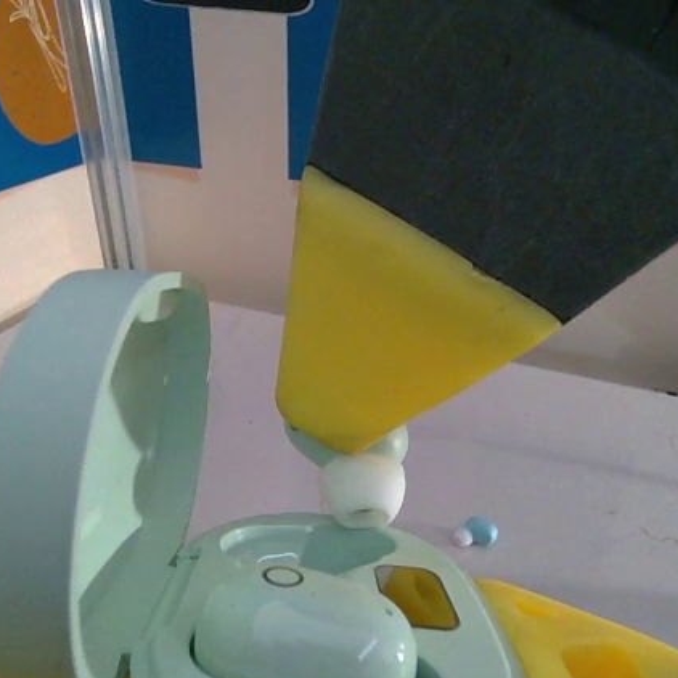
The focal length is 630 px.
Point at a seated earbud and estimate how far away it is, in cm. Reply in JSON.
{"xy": [315, 638], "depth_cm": 5.8}
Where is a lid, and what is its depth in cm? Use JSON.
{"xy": [66, 603], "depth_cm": 4.9}
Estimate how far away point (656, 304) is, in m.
0.602
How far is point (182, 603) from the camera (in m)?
0.069
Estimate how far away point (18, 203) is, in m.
0.667
